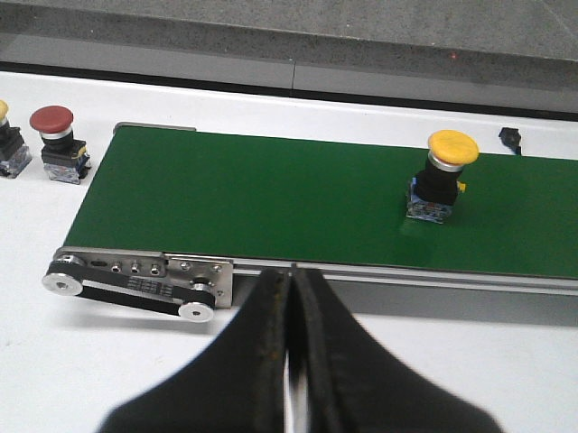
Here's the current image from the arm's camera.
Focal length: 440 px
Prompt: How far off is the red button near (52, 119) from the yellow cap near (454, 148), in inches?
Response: It's about 14.1 in.

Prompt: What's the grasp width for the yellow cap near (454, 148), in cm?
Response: Something like 3.6 cm.

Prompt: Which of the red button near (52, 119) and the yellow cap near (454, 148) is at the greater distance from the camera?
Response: The red button is farther.

